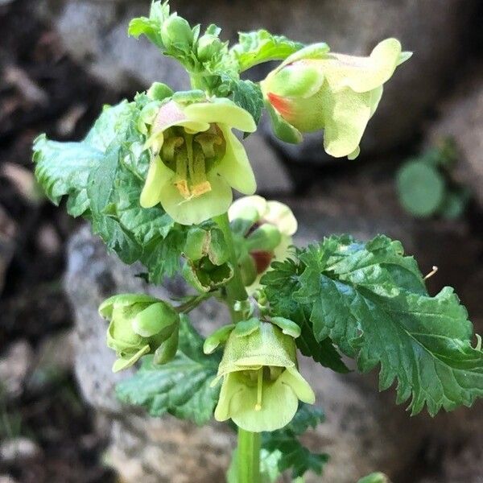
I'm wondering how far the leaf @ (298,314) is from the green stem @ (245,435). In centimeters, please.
3.3
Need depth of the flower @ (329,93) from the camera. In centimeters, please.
17.2
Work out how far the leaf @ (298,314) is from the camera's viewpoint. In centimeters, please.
18.1
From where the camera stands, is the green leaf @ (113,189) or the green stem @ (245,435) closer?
green leaf
